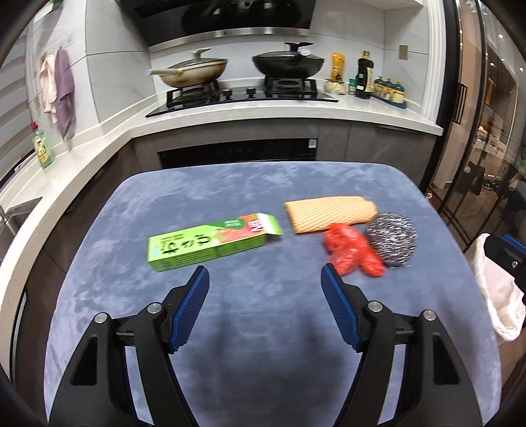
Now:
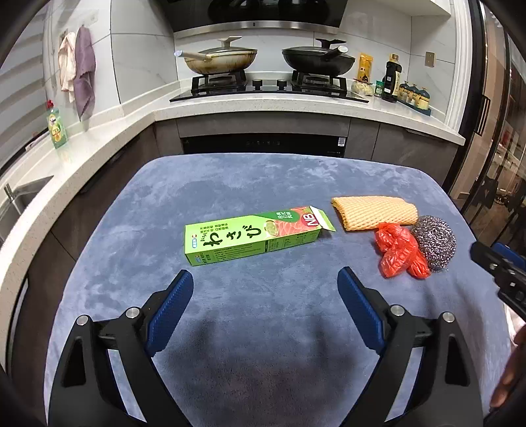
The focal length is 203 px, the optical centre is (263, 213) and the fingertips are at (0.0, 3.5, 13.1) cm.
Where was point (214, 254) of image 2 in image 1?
[173, 261]
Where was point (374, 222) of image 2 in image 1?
[324, 223]
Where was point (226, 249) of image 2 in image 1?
[181, 256]
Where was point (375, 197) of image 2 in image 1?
[331, 197]
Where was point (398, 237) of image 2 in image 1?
[345, 237]
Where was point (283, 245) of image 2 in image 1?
[233, 250]
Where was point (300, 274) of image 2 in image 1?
[247, 275]
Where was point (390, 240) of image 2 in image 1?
[337, 240]
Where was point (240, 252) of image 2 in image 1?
[194, 258]
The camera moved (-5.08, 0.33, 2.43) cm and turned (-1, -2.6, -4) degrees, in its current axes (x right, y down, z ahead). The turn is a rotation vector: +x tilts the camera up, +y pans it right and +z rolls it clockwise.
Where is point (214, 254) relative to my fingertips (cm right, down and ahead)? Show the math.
In image 1: (173, 261)
Lens distortion: too large to triangulate
Depth by eye ≈ 20.1 cm
Right of the camera ≈ -5.1 cm
Down from the camera ≈ 4.3 cm
Offset = (right, down, depth) - fingertips = (-5.1, 4.3, 20.1) - (0.0, 3.5, 13.1) = (-5.1, 0.8, 7.0) cm
Between the fingers? no
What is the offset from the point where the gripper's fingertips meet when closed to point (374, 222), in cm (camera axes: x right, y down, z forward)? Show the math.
In image 1: (324, 223)
Lens distortion: too large to triangulate
Depth by eye ≈ 23.7 cm
Right of the camera ≈ 14.4 cm
Down from the camera ≈ 1.2 cm
Offset = (right, down, depth) - fingertips = (14.4, 1.2, 23.7) - (0.0, 3.5, 13.1) = (14.4, -2.3, 10.6) cm
Between the fingers? no
